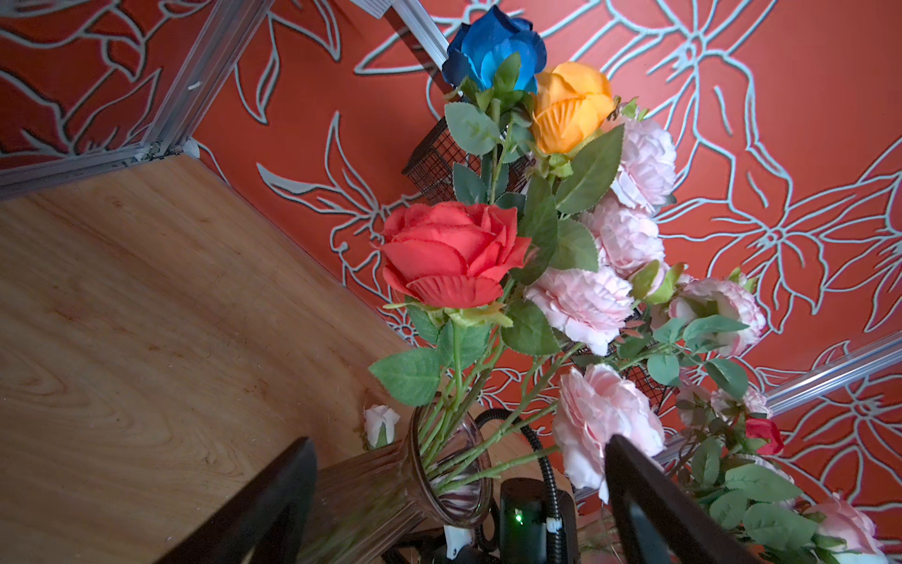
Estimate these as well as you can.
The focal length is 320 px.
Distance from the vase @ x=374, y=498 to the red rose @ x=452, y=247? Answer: about 22.7 centimeters
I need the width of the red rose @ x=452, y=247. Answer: about 5.1 centimeters
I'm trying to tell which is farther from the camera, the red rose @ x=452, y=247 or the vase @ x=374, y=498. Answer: the vase
